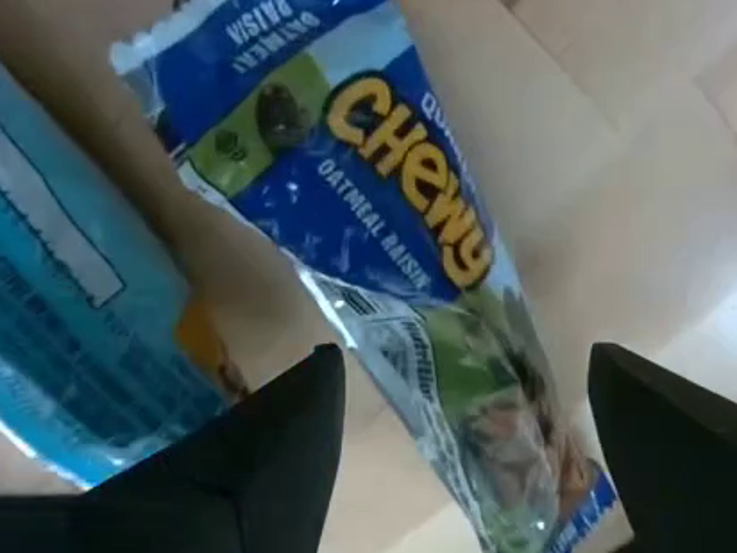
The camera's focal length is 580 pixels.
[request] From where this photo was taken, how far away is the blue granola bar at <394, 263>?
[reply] roughly 3.3in
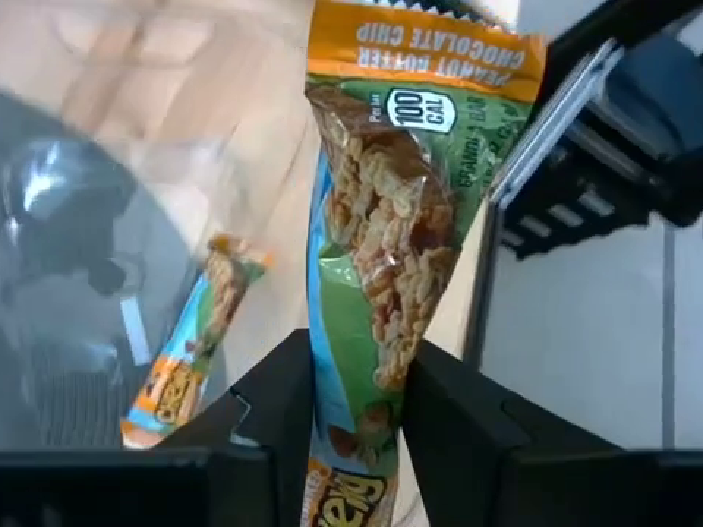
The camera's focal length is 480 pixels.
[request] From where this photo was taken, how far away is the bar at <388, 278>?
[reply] roughly 3.3in
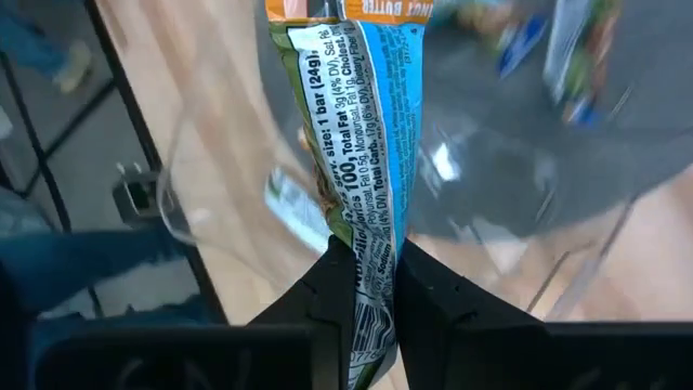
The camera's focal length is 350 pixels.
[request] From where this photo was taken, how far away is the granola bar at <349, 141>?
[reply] roughly 3.2in
